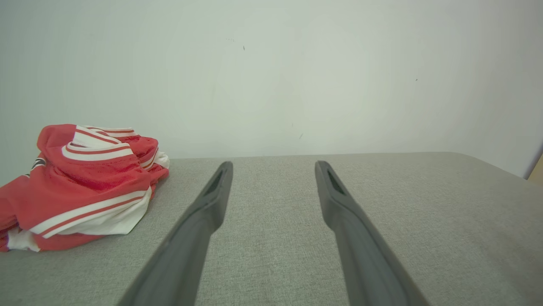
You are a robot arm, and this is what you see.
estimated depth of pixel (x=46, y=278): 195 millimeters.
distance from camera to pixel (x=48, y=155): 234 millimeters.
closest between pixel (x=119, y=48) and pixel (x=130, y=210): Pixel (x=130, y=210).
